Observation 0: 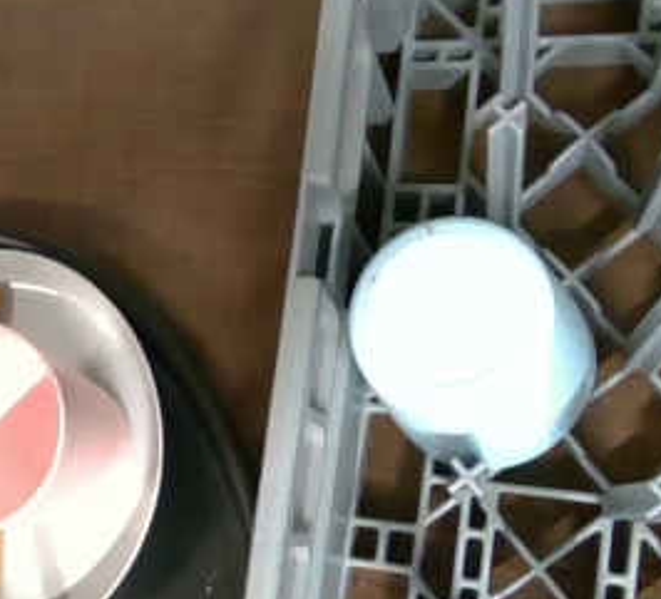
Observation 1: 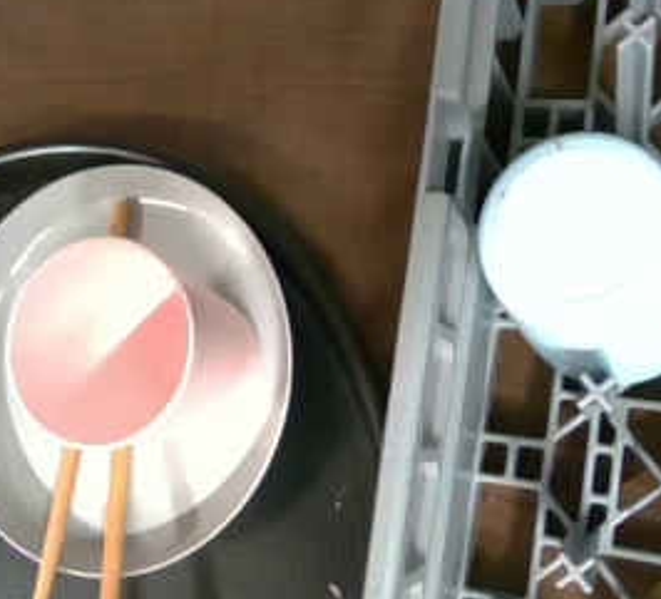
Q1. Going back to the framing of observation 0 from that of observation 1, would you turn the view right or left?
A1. right

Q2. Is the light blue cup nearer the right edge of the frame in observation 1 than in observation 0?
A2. yes

